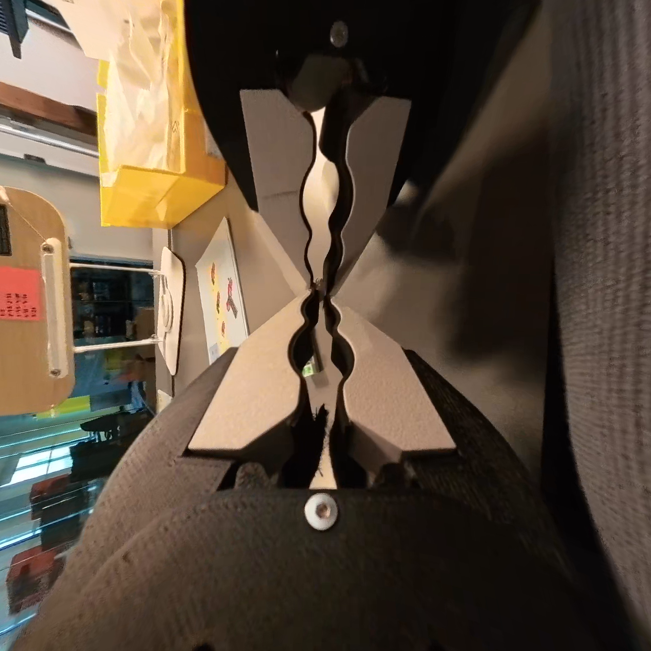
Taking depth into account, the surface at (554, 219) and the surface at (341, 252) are 3.3 inches apart.
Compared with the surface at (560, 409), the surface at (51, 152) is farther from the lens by 115.7 inches.
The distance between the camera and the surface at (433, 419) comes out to 2.8 inches.
